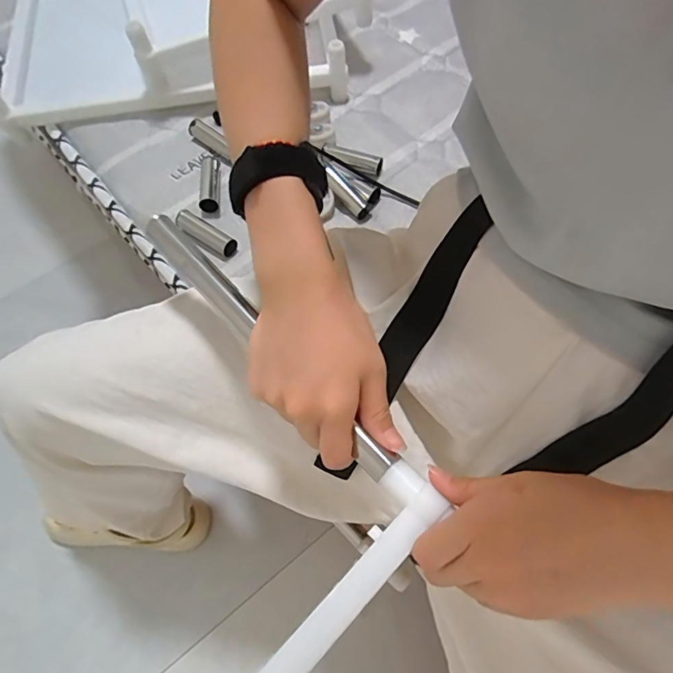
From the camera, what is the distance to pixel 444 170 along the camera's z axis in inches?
23.86

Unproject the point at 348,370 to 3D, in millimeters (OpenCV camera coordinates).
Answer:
(7, 20, 279)

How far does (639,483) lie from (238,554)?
0.663m

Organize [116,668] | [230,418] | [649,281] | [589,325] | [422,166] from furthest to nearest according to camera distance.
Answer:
[116,668], [422,166], [230,418], [589,325], [649,281]

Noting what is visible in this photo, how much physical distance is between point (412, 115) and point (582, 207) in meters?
0.474

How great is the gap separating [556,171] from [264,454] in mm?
299

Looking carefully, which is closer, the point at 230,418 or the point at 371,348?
the point at 371,348

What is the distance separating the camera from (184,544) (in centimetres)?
76.8

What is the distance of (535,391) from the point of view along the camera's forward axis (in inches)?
11.74

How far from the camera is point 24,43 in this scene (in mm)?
746

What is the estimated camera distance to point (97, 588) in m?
0.774

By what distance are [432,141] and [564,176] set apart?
0.421m

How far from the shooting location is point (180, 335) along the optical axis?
408mm

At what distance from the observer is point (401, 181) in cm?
61.0

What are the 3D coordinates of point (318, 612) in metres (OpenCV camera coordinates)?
(-0.009, 0.146, 0.252)

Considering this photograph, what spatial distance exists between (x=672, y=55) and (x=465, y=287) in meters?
0.178

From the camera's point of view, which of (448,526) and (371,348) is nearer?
(448,526)

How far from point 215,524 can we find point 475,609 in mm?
575

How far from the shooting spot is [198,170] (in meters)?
0.630

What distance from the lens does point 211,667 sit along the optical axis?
705mm

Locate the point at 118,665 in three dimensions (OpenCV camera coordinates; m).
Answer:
(-0.324, 0.491, 0.718)

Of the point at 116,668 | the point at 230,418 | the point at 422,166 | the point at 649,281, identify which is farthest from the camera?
the point at 116,668

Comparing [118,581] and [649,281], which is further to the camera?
[118,581]
